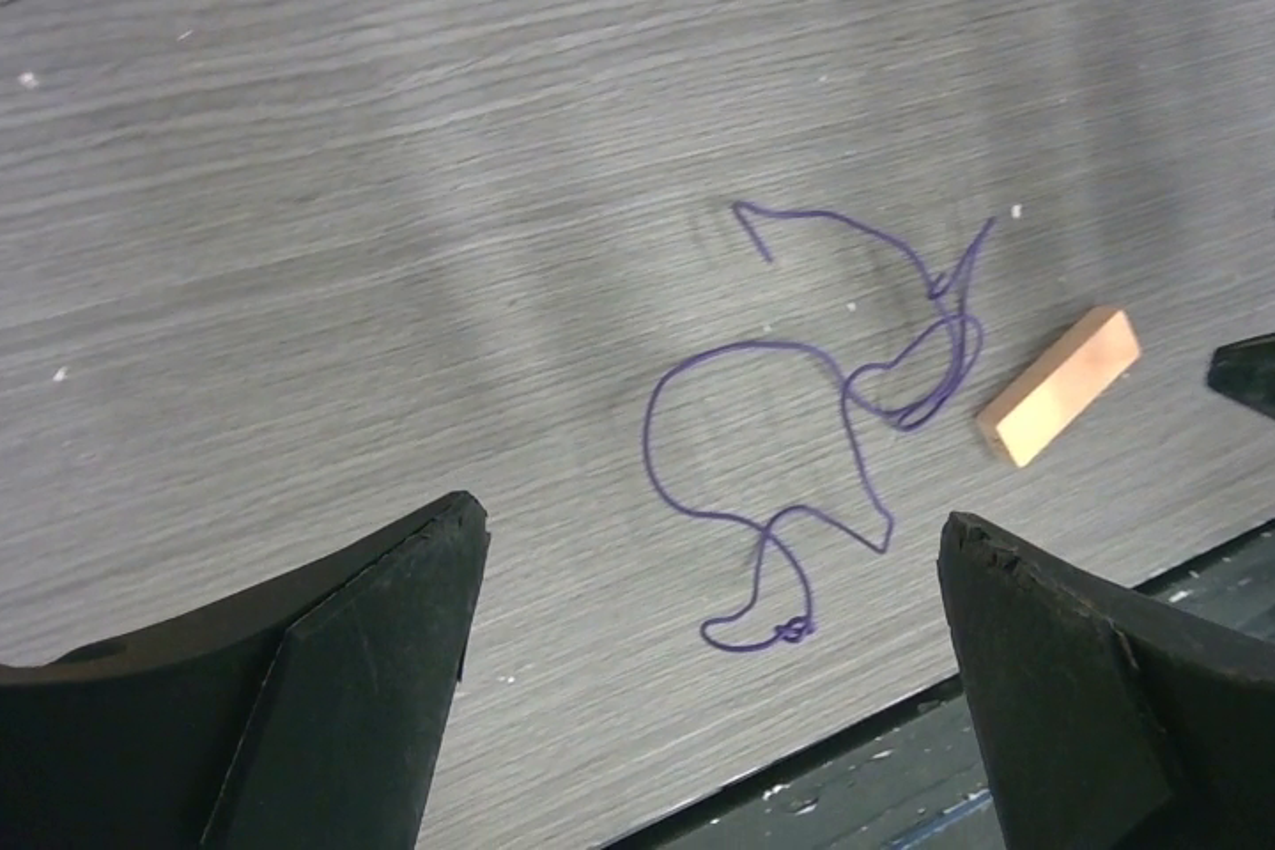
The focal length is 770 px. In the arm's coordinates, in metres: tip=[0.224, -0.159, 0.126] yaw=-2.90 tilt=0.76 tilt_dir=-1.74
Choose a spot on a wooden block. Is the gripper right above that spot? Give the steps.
Wooden block: at (1042, 402)
Where the gripper would land: (590, 420)
Offset right in the image ≈ 0.179 m
Offset up in the image ≈ -0.001 m
Image right, in the arm's axes = (cos(yaw), sin(yaw)) = (cos(-2.90), sin(-2.90)) = (-0.971, -0.239)
Image up, in the arm's axes = (-sin(yaw), cos(yaw)) = (0.239, -0.971)
Move = offset right · image right + offset up · image up = 0.179 · (-0.971, -0.239) + (-0.001) · (0.239, -0.971) = (-0.174, -0.042) m
New position = tip + move = (0.224, -0.159) + (-0.174, -0.042) = (0.050, -0.201) m
Distance to move = √((-0.174)² + (-0.042)²) = 0.179 m
Lined up (within 0.02 m)? 0.179 ≥ 0.02, so no
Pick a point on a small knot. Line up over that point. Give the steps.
Small knot: at (795, 629)
Where the gripper would land: (590, 420)
Offset right in the image ≈ 0.080 m
Offset up in the image ≈ -0.090 m
Image right, in the arm's axes = (cos(yaw), sin(yaw)) = (cos(-2.90), sin(-2.90)) = (-0.971, -0.239)
Image up, in the arm's axes = (-sin(yaw), cos(yaw)) = (0.239, -0.971)
Move = offset right · image right + offset up · image up = 0.080 · (-0.971, -0.239) + (-0.090) · (0.239, -0.971) = (-0.099, 0.068) m
New position = tip + move = (0.224, -0.159) + (-0.099, 0.068) = (0.125, -0.091) m
Distance to move = √((-0.099)² + 0.068²) = 0.120 m
Lined up before moving (within 0.02 m)? 0.120 ≥ 0.02, so no
